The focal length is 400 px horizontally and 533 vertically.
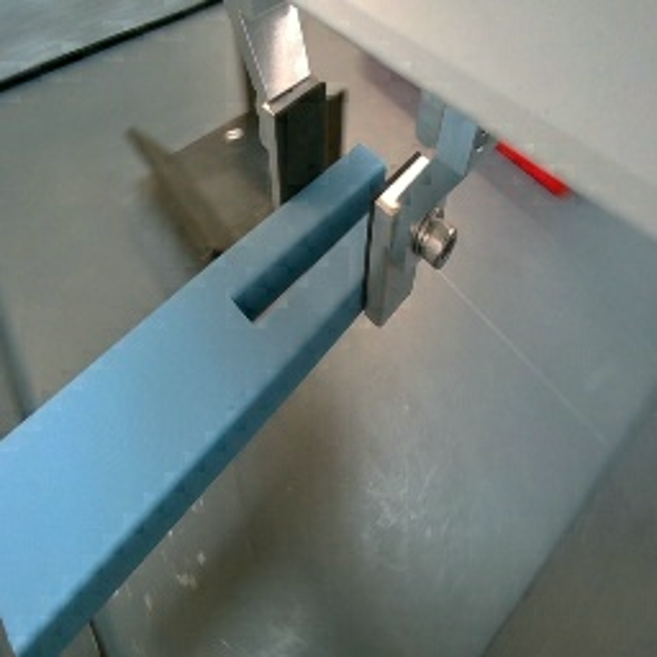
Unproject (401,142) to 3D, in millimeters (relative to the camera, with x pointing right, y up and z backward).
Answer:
(70, 121, -345)

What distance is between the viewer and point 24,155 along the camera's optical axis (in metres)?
0.331

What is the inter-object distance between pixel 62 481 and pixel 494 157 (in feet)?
1.134

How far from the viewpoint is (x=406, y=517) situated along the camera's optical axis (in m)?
0.206

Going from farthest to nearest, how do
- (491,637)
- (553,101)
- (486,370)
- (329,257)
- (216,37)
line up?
(216,37) > (486,370) > (491,637) > (329,257) > (553,101)

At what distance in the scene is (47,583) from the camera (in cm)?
8.8

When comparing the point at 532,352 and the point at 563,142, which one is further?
the point at 532,352

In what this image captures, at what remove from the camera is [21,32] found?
14.68 inches

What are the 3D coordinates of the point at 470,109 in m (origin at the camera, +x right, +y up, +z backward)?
(0.027, 0.030, -0.072)

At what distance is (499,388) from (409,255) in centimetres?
14.3

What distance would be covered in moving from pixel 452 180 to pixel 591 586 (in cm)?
14.7

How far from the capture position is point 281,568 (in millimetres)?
195

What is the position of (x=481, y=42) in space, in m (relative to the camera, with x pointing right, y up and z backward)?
(0.026, 0.035, -0.065)

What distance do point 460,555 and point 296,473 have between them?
88 mm

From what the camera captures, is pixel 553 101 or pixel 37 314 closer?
pixel 553 101

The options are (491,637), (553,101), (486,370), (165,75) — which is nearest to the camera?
(553,101)

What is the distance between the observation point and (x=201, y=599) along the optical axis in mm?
188

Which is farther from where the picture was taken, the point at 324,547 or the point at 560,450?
the point at 560,450

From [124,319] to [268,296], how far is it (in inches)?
6.38

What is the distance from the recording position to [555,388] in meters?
0.240

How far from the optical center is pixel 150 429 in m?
0.106

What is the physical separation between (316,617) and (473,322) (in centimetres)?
16.4

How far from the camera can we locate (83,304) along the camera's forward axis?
264 millimetres
